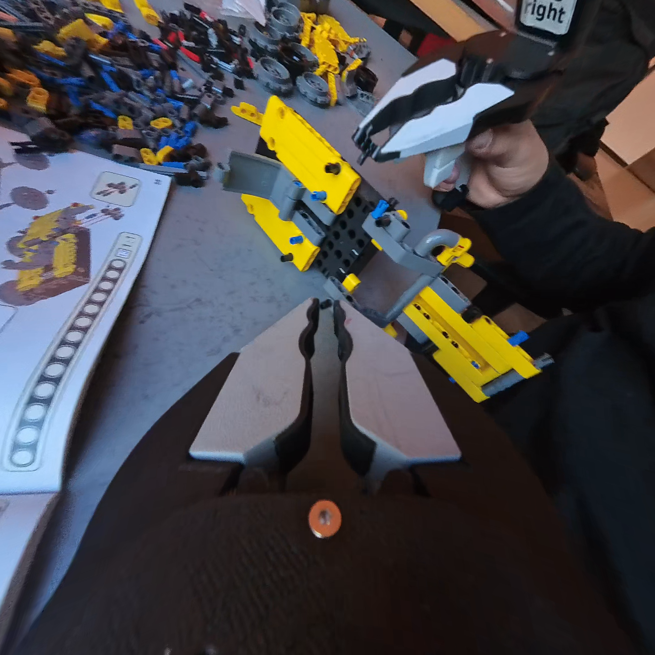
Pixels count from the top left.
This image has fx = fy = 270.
how far past the black block seen at 340,241 is the point at 506,289, depth-wise
No need to be exact.
22 cm.
How much distance separates the camera from the point at 324,170? No need to be exact.
15 cm.
i need the depth for the point at 37,359
No need to be exact.
11 cm.
I want to know how far the point at 601,278 is from the black block seen at 340,241. No need to be exact.
34 cm.
Could you estimate how far the point at 601,278 is from the camera? No need to be exact.
31 cm.
At what distance from the camera does the point at 344,395 appear? No need to be exact.
8 cm.
At what distance from the camera does the point at 591,402 appear? No need to be exact.
18 cm.
I want to know how far the point at 60,637 is from the camera. No need to be exact.
4 cm.
